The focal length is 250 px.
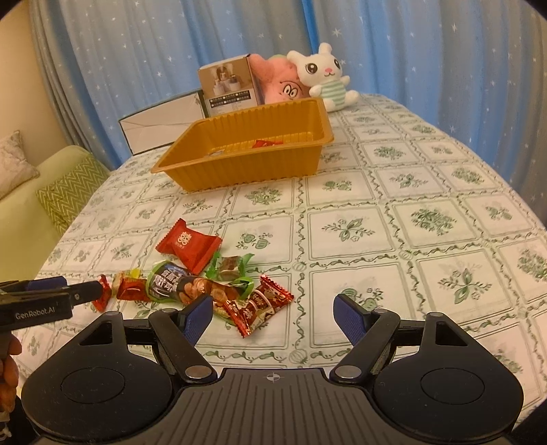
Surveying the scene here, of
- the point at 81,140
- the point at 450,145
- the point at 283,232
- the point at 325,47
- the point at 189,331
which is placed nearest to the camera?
the point at 189,331

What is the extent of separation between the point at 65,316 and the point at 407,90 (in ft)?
3.297

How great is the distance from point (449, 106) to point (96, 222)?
107.4 centimetres

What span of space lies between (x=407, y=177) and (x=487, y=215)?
0.411 ft

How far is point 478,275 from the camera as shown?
17.8 centimetres

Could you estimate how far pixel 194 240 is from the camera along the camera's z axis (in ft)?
0.884

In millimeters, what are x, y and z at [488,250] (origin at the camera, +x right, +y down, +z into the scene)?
(220, 14, 193)

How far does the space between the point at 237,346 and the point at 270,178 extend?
251 millimetres

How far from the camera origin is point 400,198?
0.283m

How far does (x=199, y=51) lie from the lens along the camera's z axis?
2.608 feet

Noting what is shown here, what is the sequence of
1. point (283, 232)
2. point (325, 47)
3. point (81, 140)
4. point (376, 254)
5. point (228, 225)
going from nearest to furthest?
1. point (376, 254)
2. point (283, 232)
3. point (228, 225)
4. point (325, 47)
5. point (81, 140)

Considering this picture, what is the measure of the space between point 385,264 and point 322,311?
0.075 m

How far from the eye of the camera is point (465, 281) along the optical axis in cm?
17.9

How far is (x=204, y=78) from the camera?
0.555 m

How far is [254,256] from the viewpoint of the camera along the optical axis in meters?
0.263

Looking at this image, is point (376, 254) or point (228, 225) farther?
point (228, 225)

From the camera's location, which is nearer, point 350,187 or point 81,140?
point 350,187

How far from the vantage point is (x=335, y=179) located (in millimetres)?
341

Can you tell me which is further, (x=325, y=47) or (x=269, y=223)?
(x=325, y=47)

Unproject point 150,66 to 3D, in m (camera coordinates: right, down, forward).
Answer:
(-0.530, -0.738, 0.833)

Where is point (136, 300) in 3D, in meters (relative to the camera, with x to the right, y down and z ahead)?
(-0.150, 0.070, 0.249)

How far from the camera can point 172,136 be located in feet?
2.114

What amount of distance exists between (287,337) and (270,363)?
0.025 m
